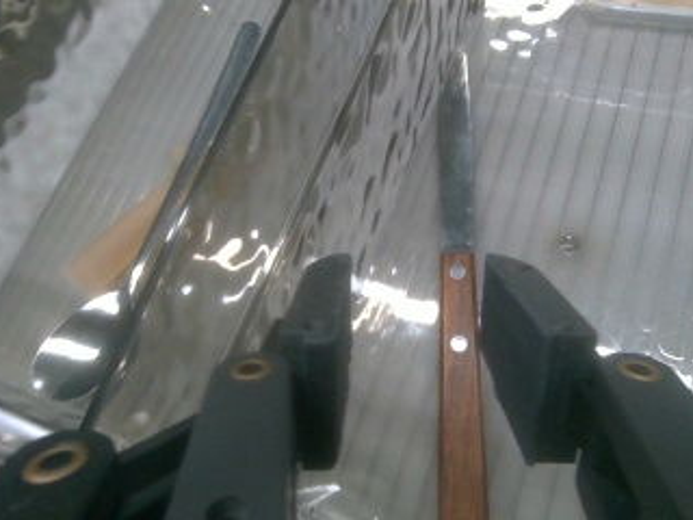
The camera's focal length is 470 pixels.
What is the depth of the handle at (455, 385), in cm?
16.9
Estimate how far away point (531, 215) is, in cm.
19.7
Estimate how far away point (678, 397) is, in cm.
6.4
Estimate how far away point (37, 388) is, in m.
0.195
